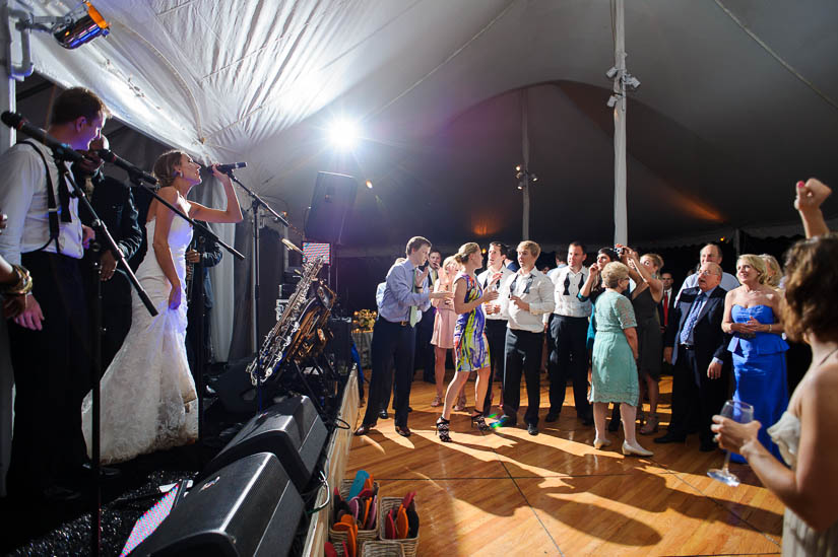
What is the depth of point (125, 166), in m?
1.288
